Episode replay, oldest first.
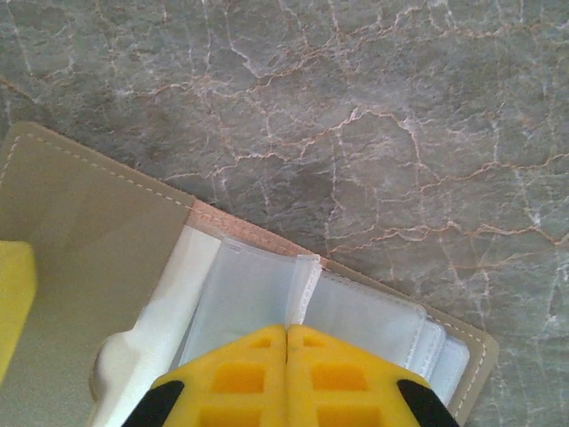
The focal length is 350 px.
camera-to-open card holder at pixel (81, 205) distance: 103 mm
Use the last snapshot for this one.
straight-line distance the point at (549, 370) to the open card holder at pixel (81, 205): 152 mm
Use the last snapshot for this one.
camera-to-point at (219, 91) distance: 104 mm
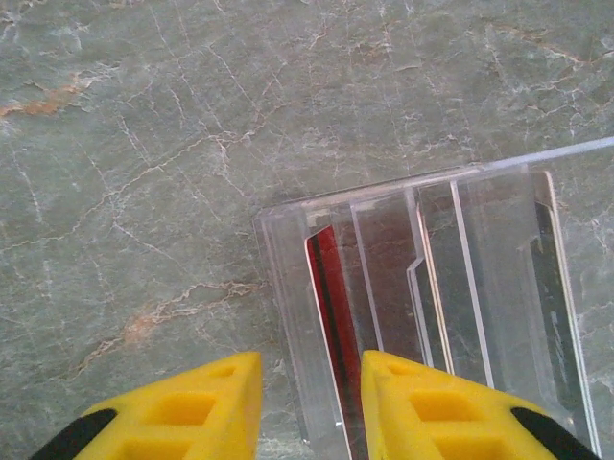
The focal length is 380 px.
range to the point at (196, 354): 160 mm
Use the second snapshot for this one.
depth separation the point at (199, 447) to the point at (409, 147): 108 mm
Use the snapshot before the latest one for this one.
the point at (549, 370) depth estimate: 107 mm
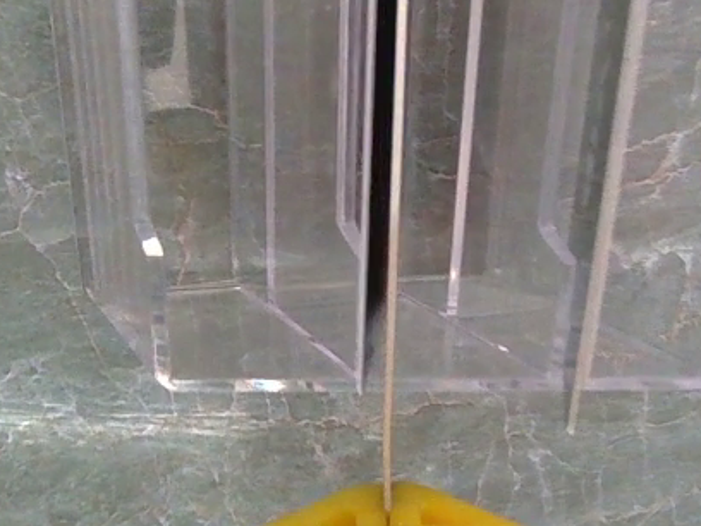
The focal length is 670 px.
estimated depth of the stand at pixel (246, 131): 145 mm
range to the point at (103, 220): 146 mm
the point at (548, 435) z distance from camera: 193 mm
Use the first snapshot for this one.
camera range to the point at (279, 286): 101 mm
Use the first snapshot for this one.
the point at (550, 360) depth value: 107 mm
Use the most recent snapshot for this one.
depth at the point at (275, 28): 139 mm
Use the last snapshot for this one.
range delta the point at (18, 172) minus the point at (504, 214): -25 mm
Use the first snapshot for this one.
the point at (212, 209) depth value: 104 mm
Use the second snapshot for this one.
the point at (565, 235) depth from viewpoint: 169 mm
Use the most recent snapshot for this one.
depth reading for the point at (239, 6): 137 mm
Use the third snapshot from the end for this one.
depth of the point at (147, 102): 104 mm
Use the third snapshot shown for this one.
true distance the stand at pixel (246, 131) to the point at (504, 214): 65 mm
